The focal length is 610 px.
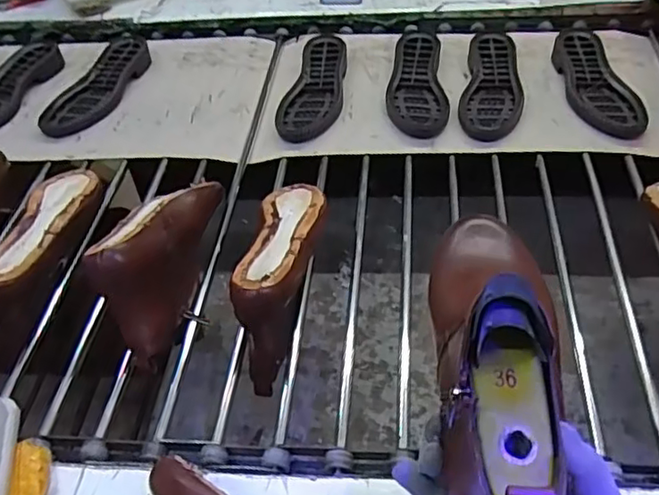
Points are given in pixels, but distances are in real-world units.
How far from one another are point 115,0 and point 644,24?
3.187 feet

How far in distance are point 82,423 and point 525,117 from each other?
70.7cm

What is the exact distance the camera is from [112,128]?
943 millimetres

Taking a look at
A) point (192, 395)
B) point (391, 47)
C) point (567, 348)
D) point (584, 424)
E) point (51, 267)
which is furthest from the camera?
point (391, 47)

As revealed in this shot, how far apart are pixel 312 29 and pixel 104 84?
14.89 inches

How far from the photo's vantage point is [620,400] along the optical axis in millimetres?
763

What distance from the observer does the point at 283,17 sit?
113.4 cm

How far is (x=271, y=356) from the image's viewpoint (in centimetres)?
65.2

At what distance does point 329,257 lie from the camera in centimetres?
93.0

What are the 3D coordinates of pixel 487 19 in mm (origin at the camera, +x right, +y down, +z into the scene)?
(282, -409, 1095)

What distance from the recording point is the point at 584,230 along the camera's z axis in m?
0.749

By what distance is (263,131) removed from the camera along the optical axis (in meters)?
0.916

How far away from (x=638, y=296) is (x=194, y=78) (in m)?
0.768

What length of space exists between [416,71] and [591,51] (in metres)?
0.276

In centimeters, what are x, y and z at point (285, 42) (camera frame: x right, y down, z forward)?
(-8.0, -37.0, 110.5)

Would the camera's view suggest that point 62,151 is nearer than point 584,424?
No

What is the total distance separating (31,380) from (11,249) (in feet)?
0.490

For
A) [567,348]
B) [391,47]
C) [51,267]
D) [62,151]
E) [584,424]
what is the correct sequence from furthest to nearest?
[391,47] → [62,151] → [51,267] → [567,348] → [584,424]

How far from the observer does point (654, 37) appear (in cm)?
103.9

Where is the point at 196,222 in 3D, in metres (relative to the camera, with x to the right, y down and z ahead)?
(-0.158, -0.030, 0.723)

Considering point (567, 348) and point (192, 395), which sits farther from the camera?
point (192, 395)

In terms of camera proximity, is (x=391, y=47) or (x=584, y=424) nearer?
(x=584, y=424)

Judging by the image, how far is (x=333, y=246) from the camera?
0.929 meters
